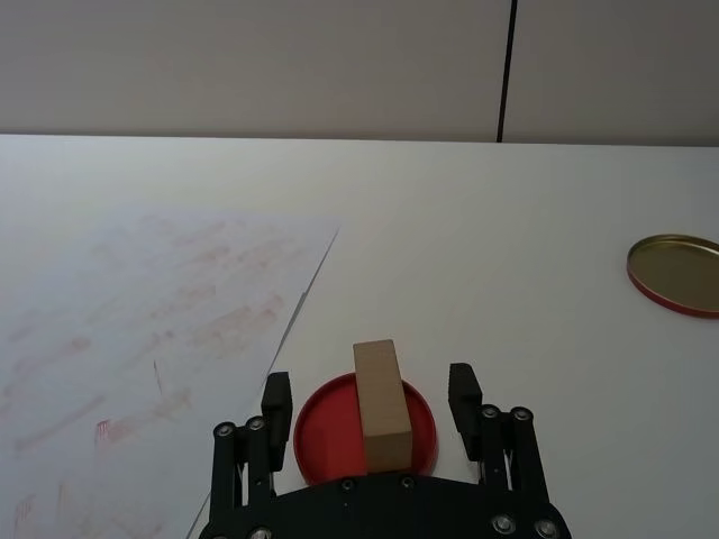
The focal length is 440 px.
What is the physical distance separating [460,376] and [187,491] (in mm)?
135

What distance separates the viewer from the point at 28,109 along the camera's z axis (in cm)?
50.0

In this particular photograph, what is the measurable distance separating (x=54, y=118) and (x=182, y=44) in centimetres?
21.1

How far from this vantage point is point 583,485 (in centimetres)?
18.6

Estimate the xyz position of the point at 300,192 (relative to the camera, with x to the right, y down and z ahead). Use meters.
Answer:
(-0.047, -0.065, 0.370)

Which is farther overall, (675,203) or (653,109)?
(653,109)

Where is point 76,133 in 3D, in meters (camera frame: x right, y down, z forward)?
(-0.324, -0.159, 0.508)

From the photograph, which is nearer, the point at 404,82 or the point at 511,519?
the point at 511,519

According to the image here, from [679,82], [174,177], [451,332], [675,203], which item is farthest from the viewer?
[174,177]

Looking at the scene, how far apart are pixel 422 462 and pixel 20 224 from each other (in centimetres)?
38.5

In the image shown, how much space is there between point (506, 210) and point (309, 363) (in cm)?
18.5

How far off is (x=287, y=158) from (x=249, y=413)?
0.854ft

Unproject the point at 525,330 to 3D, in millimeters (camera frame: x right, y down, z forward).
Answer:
(94, 34, 248)

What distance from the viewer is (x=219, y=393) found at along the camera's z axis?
0.235 metres

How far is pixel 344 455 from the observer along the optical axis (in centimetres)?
20.2

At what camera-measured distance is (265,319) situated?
270mm

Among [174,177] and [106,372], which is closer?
[106,372]

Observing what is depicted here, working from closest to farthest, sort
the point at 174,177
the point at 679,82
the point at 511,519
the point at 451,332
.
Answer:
1. the point at 511,519
2. the point at 451,332
3. the point at 679,82
4. the point at 174,177

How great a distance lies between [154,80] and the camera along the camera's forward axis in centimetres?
43.9

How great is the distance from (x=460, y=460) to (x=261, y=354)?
0.395 ft

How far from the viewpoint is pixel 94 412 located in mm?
233

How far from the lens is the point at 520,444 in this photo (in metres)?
0.137

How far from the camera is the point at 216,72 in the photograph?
0.418m
